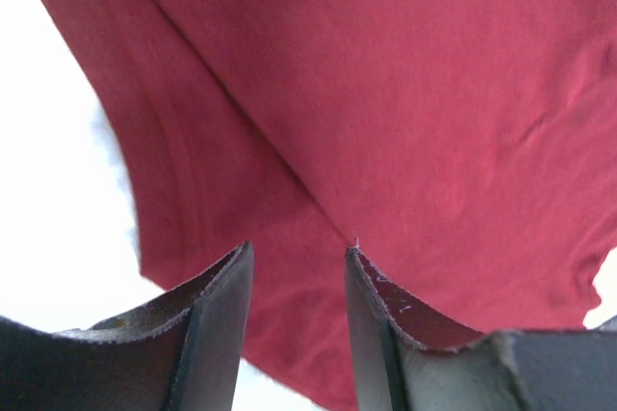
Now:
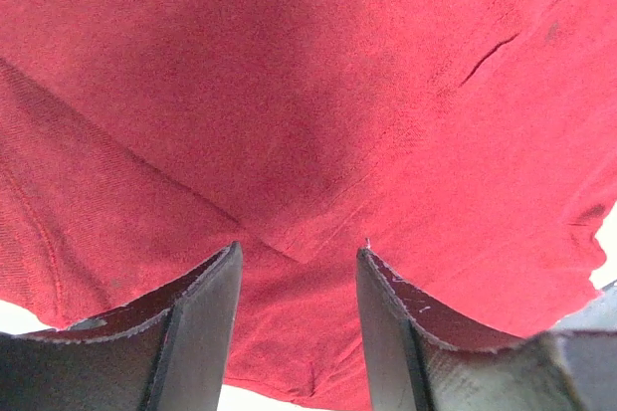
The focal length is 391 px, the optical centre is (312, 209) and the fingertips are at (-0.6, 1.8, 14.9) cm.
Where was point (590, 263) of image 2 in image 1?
[587, 304]
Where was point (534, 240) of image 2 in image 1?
[546, 280]
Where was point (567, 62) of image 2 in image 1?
[585, 137]
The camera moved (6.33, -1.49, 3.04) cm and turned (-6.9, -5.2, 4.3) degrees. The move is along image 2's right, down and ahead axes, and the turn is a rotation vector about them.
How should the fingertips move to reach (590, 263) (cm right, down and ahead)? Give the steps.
Match in image 1: (587, 304)
Lens distortion: small
Corrected for the turn = (587, 304) rotated by (6.9, 5.2, -4.3) degrees = (643, 237)
Parallax in x = 643 - 590 = 53 px
Pixels from centre = 643 - 312 = 331 px
Depth = (focal length · move right - pixels from centre · move ahead) / parallax = (391 · 6.33 - 331 · 3.04) / 53 = (2475.03 - 1006.24) / 53 = 1468.79 / 53 = 27.7 cm
Right of the camera ≈ 20.0 cm
Down from the camera ≈ 3.9 cm
Offset = (right, down, depth) - fingertips = (20.0, 3.9, 27.7) - (-0.6, 1.8, 14.9) = (20.6, 2.1, 12.8) cm
Would the fingertips close on that exact spot? no
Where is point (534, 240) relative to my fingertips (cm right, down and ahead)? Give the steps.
Match in image 1: (546, 280)
Lens distortion: small
Corrected for the turn = (546, 280) rotated by (6.9, 5.2, -4.3) degrees = (597, 215)
Parallax in x = 597 - 534 = 63 px
Pixels from centre = 597 - 312 = 285 px
Depth = (focal length · move right - pixels from centre · move ahead) / parallax = (391 · 6.33 - 285 · 3.04) / 63 = (2475.03 - 866.4) / 63 = 1608.63 / 63 = 25.5 cm
Right of the camera ≈ 14.6 cm
Down from the camera ≈ 2.0 cm
Offset = (right, down, depth) - fingertips = (14.6, 2.0, 25.5) - (-0.6, 1.8, 14.9) = (15.2, 0.2, 10.6) cm
Would the fingertips close on that exact spot? no
